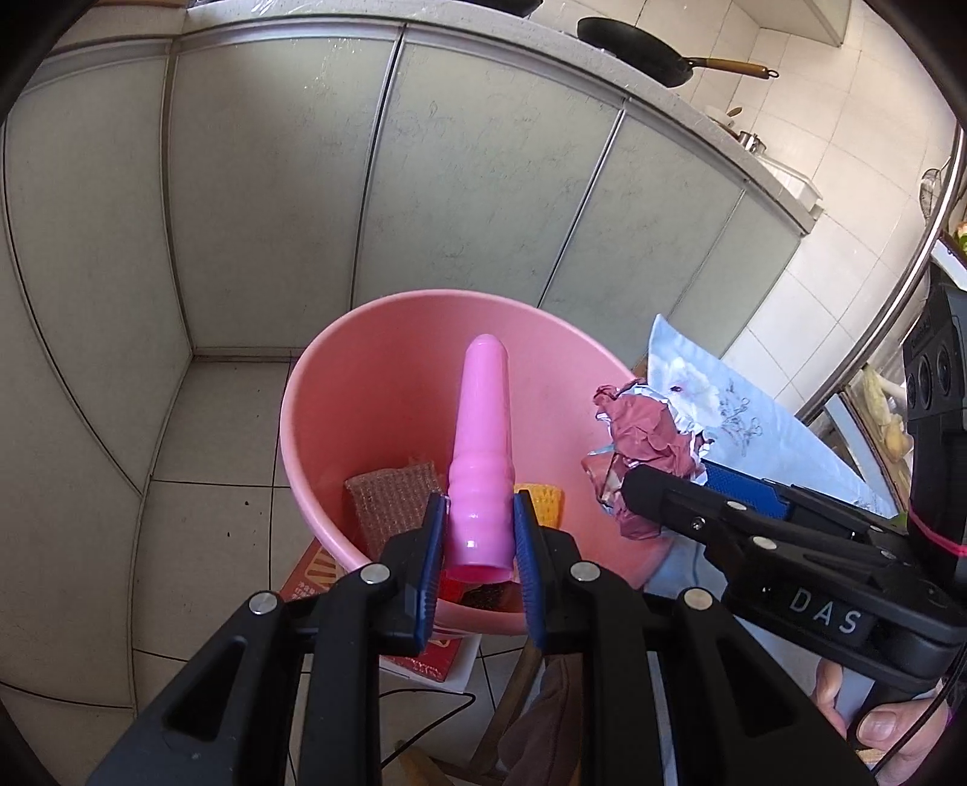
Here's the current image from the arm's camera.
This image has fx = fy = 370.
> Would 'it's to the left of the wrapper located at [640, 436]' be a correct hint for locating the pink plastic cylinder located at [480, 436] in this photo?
yes
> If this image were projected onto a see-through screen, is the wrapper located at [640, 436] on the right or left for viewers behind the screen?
left
